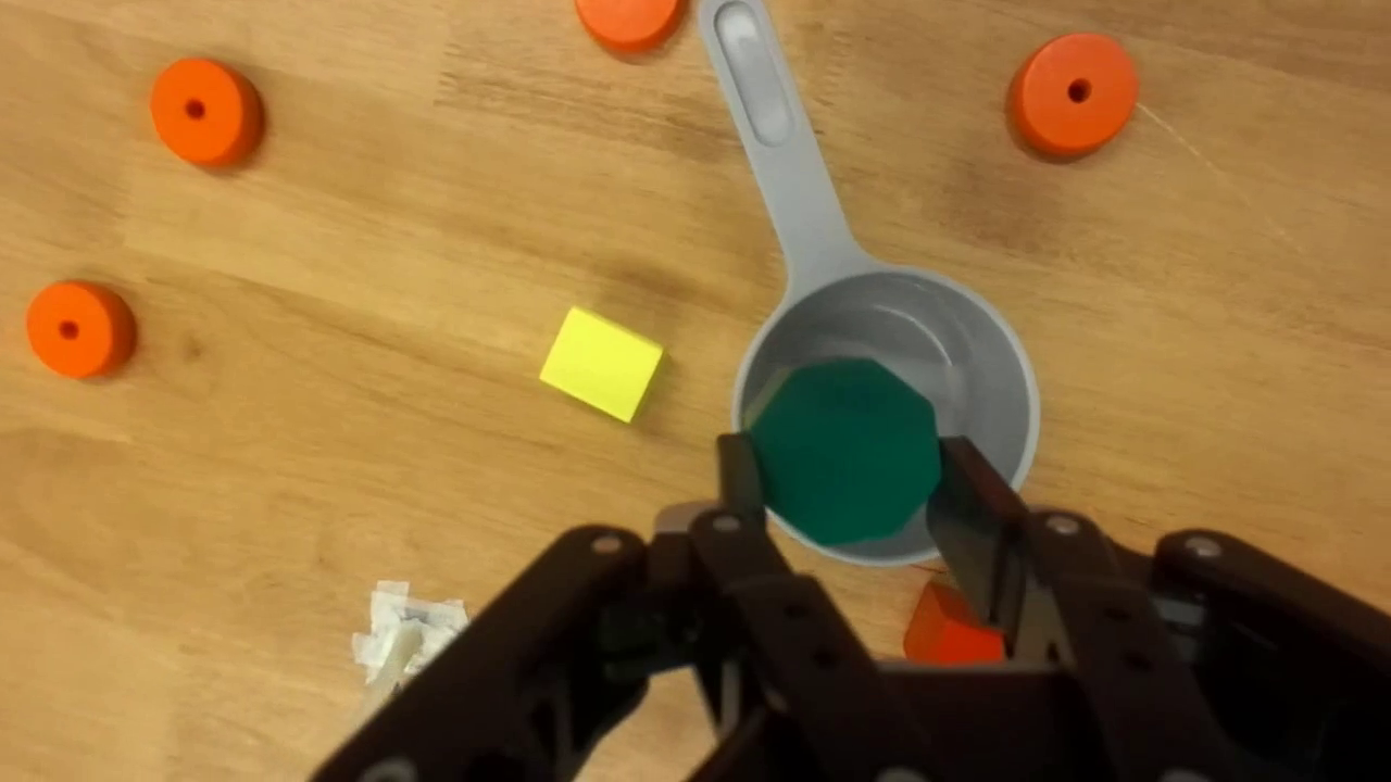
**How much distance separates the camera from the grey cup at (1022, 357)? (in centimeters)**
21.5 centimeters

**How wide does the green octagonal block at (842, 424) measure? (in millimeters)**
37 millimeters

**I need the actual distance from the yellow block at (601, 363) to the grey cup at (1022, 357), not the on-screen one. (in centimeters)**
12.7 centimeters

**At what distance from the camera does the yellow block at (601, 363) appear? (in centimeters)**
26.1 centimeters

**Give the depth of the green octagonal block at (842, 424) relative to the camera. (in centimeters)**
15.8 centimeters

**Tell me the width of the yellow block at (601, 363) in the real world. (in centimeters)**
3.5 centimeters

